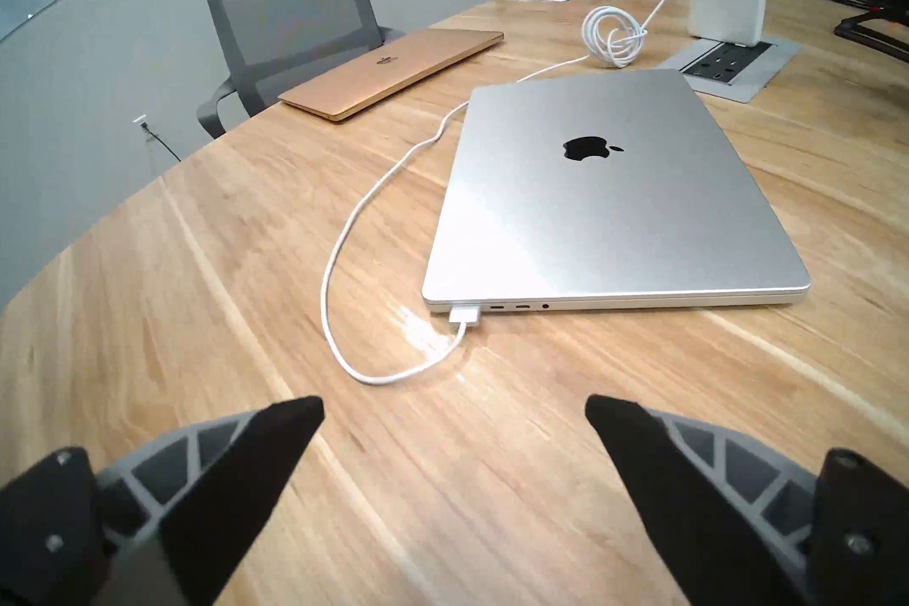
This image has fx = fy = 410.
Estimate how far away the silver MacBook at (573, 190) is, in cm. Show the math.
True size ≈ 21.9 cm
Edge pixels: (445, 194), (756, 185)
Size in the image = √((756 − 445)² + (194 − 185)²) = 311 px
Distance from the camera = focal length × true size / size in the image = 410 × 21.9 / 311 = 28.9 cm
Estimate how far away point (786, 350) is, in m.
0.193
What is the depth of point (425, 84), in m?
0.529
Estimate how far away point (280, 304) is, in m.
0.293
